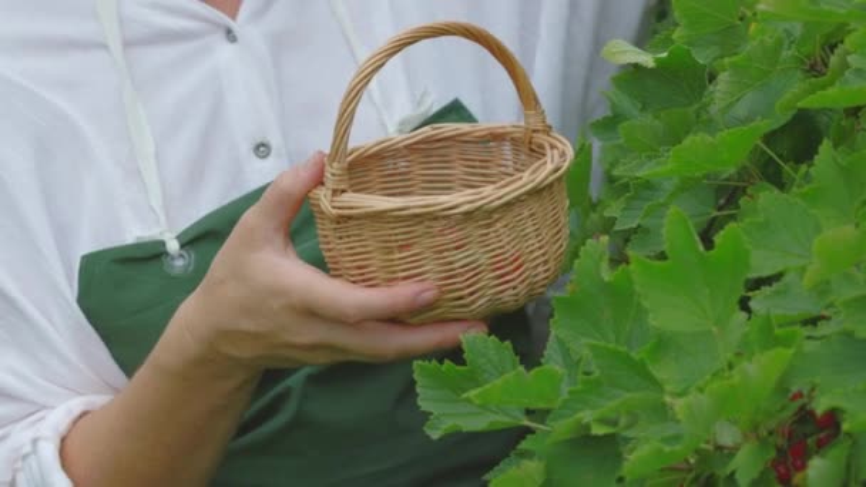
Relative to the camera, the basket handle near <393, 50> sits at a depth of 1.24 metres.
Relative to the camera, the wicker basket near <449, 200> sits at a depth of 1.20 metres.
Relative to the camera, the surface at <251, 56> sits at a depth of 1.54 metres.
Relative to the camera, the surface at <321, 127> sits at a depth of 1.56 metres.
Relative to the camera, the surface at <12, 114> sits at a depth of 1.47 metres.
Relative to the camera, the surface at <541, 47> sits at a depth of 1.62 metres.
